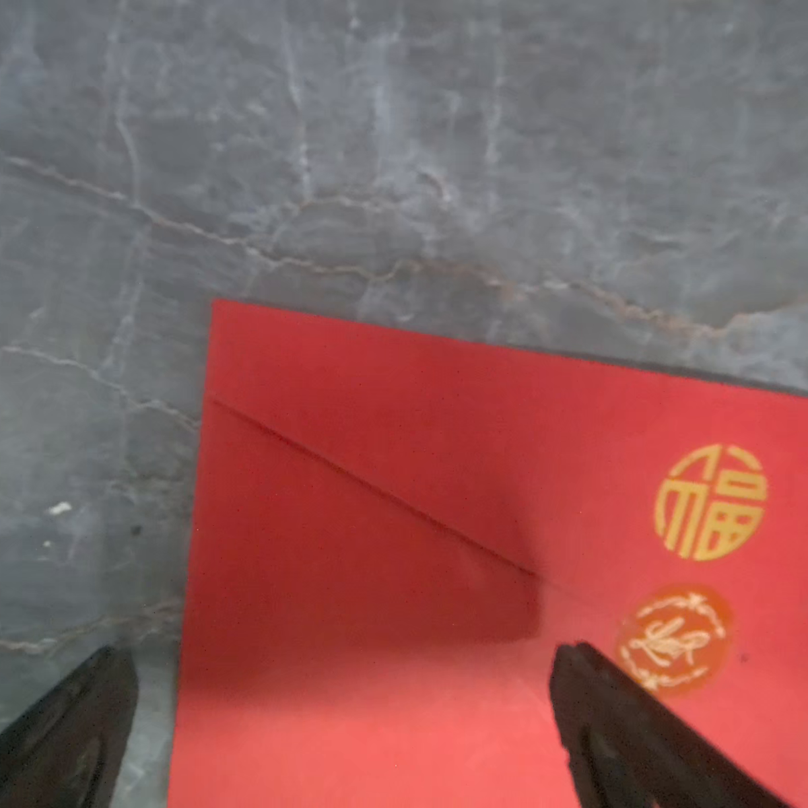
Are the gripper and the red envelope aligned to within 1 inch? nope
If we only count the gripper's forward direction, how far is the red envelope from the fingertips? Close to 0.6 inches.
